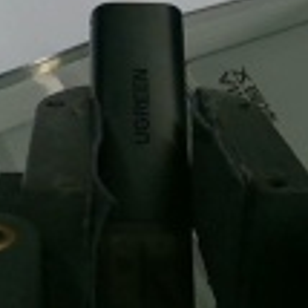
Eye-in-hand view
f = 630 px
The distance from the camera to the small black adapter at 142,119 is four inches.
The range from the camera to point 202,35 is nine inches.
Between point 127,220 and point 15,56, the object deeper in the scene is point 15,56.
